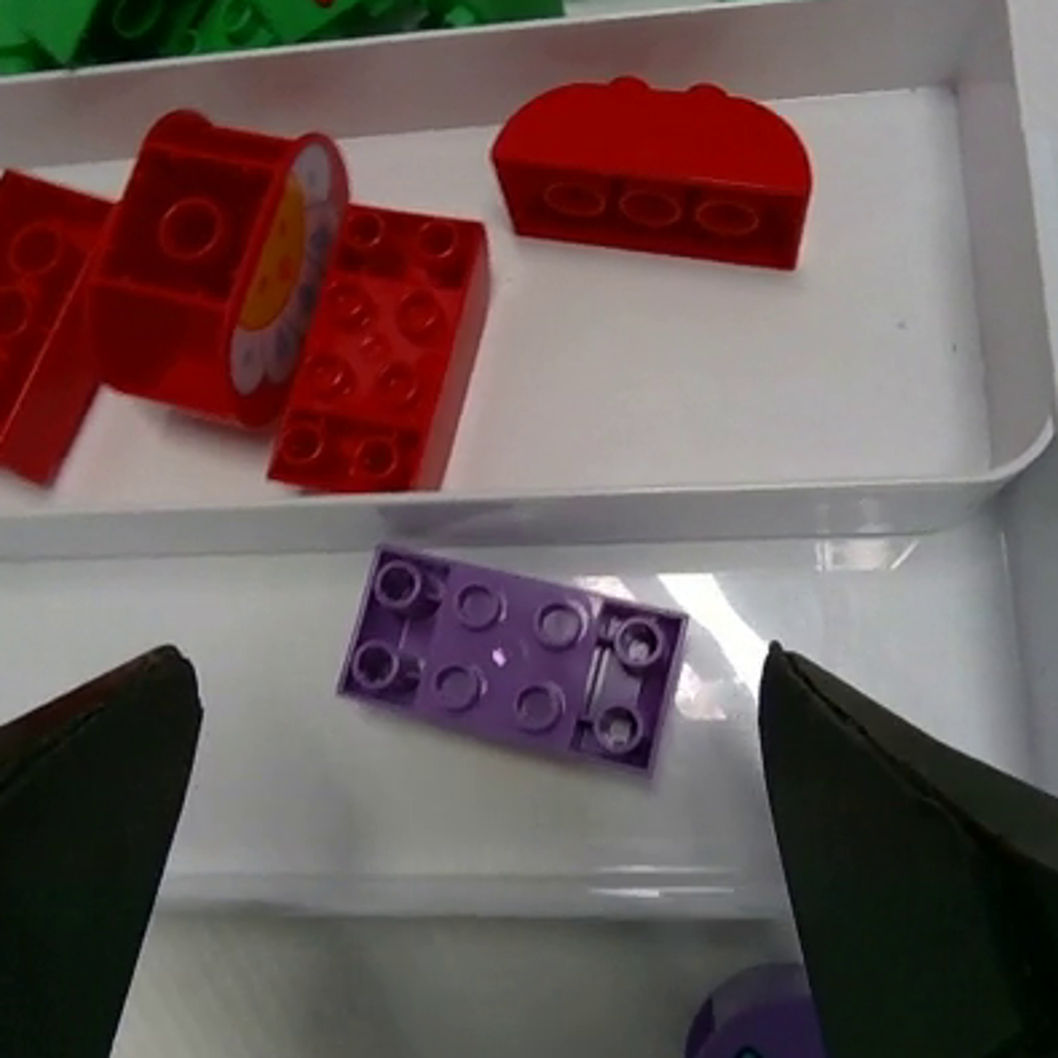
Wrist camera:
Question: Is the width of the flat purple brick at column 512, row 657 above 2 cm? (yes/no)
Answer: yes

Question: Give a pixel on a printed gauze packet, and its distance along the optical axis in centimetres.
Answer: I can't answer that: there isn't a printed gauze packet in the photo.

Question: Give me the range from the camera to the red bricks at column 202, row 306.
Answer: 19.9 cm, roughly.

